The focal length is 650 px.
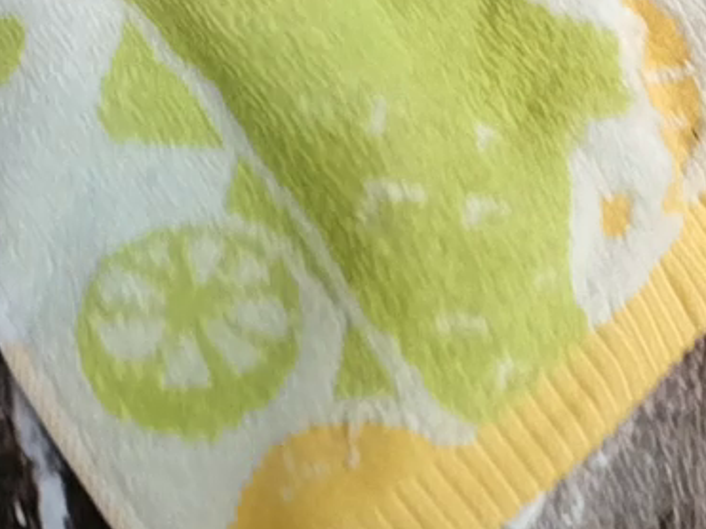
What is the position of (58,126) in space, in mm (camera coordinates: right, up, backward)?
(-50, 25, -104)

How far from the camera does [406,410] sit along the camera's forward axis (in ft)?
0.351

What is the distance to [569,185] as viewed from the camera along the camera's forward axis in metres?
0.116

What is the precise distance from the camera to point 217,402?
103 millimetres

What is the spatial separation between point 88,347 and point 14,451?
2.6 cm

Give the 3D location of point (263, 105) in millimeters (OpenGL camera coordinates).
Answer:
(-14, 27, -107)

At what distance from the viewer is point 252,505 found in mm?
101

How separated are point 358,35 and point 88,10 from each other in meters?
0.049

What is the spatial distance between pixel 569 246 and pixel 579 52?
0.124ft

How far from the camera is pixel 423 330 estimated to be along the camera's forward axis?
108 millimetres

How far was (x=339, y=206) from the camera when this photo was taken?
0.349ft

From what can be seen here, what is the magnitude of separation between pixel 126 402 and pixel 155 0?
2.79 inches

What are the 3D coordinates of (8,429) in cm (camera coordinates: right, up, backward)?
(-6.0, -2.8, -10.0)

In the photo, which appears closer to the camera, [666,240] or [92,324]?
[92,324]

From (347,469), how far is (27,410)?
5.7 centimetres

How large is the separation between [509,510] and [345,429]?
1.34 inches

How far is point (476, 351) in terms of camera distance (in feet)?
0.360

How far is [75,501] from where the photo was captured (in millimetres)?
101

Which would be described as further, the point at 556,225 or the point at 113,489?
the point at 556,225

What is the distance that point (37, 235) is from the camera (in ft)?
0.332
